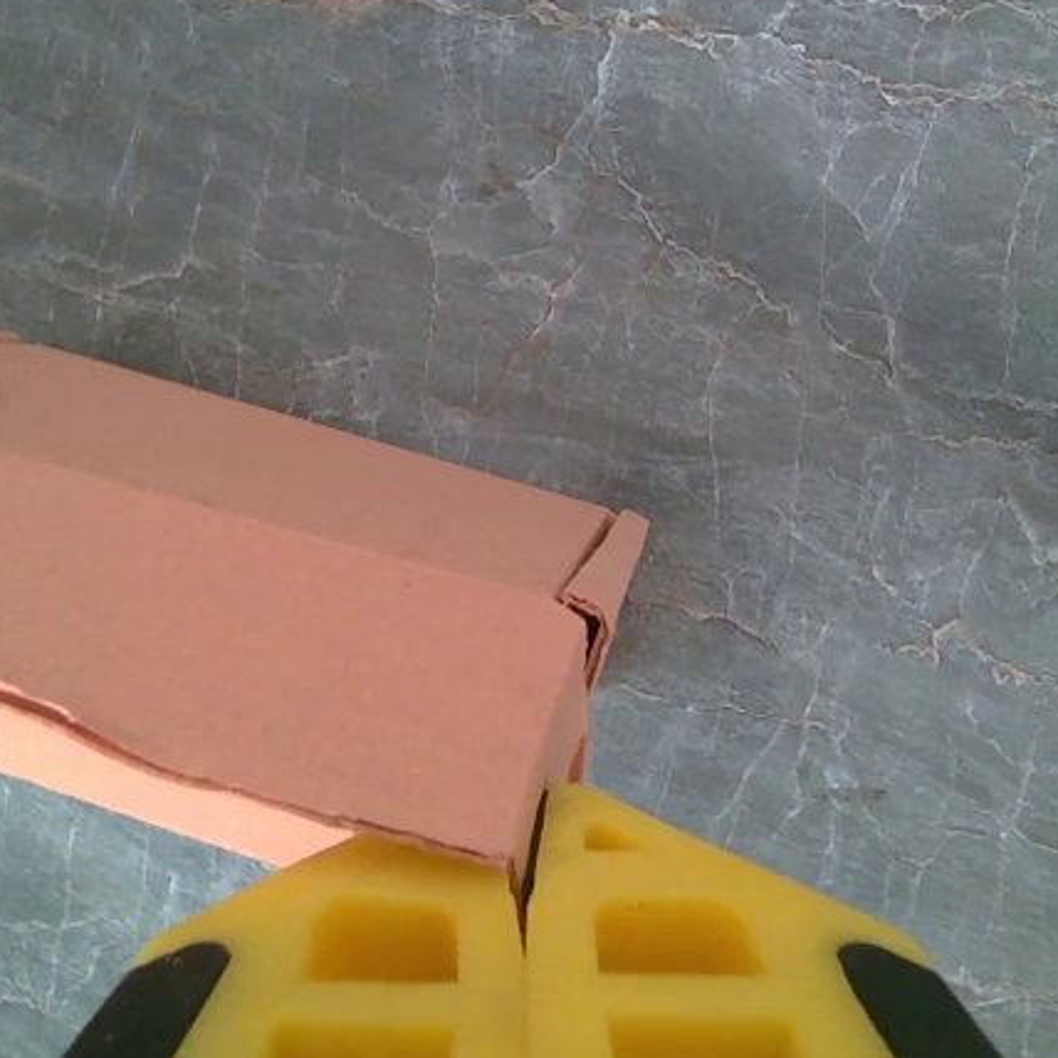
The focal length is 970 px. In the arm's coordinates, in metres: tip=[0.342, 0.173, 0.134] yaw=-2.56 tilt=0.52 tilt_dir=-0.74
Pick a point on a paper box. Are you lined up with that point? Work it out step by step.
Paper box: pixel (253, 629)
Going straight down, the gripper lands at: (609, 659)
Offset right in the picture ≈ -0.027 m
Offset up in the picture ≈ 0.019 m
Picture right, in the arm's axes = (cos(yaw), sin(yaw)) = (cos(-2.56), sin(-2.56)) = (-0.836, -0.549)
Picture up, in the arm's axes = (-sin(yaw), cos(yaw)) = (0.549, -0.836)
Move = offset right × picture right + offset up × picture up = -0.027 × (-0.836, -0.549) + 0.019 × (0.549, -0.836) = (0.033, -0.001) m
Target = tip + move = (0.342, 0.173) + (0.033, -0.001) = (0.375, 0.172) m
Distance to move = √(0.033² + (-0.001)²) = 0.033 m
Lined up (within 0.02 m)? 0.033 ≥ 0.02, so no
